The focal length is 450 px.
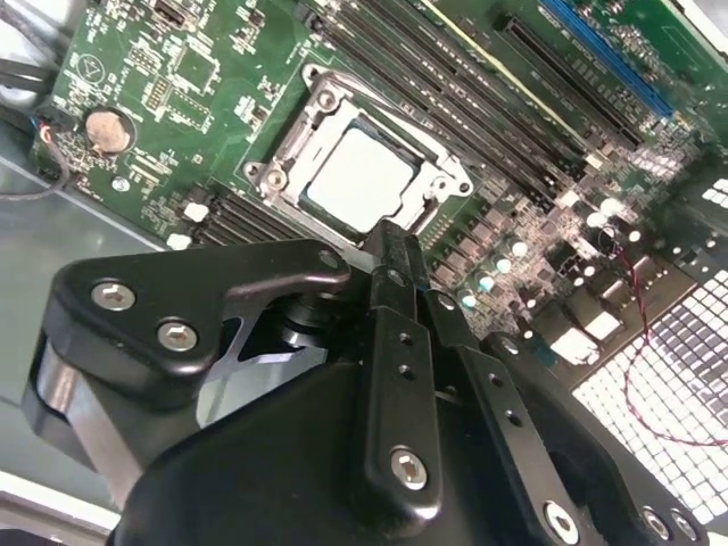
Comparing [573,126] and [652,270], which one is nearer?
[573,126]

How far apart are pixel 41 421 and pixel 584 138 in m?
0.241

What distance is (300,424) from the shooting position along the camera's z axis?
0.070 metres

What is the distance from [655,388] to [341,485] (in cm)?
21.2

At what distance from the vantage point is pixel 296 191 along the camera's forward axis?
23.1cm

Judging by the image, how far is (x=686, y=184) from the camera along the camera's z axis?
0.239 meters

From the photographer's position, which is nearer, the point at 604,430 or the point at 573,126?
the point at 604,430

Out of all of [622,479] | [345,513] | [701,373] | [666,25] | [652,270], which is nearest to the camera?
[345,513]

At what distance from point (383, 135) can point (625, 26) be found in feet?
0.351

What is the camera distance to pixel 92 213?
0.235 metres

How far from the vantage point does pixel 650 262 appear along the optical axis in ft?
0.799

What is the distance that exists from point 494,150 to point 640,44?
74 millimetres

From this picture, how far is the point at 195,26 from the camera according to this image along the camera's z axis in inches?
7.94

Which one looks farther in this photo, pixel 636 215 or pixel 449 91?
pixel 636 215

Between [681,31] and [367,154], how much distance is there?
128mm

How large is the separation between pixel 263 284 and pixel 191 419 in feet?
0.103

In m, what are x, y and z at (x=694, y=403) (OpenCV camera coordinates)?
(0.147, 0.059, 0.197)

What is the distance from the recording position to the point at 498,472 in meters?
0.071

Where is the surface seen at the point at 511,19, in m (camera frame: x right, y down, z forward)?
(0.064, -0.108, 0.193)

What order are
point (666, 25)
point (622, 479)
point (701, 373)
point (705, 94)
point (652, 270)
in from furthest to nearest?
point (652, 270)
point (701, 373)
point (705, 94)
point (666, 25)
point (622, 479)

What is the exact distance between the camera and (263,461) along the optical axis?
2.44 inches

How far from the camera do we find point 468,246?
0.247 m

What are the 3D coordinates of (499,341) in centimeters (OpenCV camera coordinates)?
(3.6, 1.8, 11.6)
